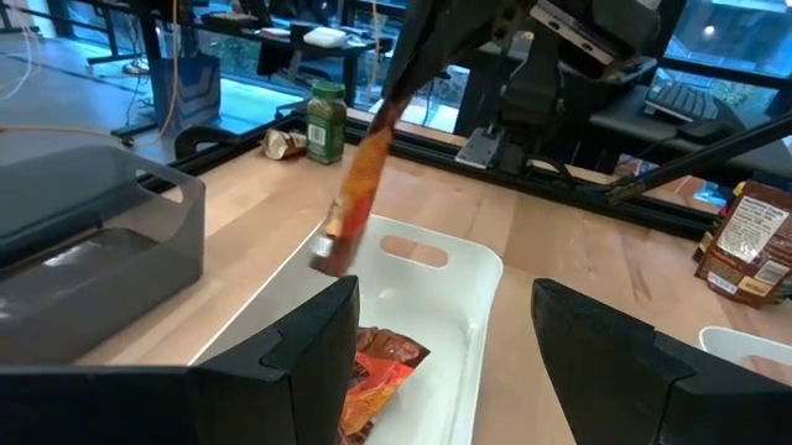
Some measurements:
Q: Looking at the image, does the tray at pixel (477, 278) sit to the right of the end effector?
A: Yes
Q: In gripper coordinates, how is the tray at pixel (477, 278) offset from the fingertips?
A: Right by 5.1 cm; down by 9.2 cm; forward by 19.0 cm
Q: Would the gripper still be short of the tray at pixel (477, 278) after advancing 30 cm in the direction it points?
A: No
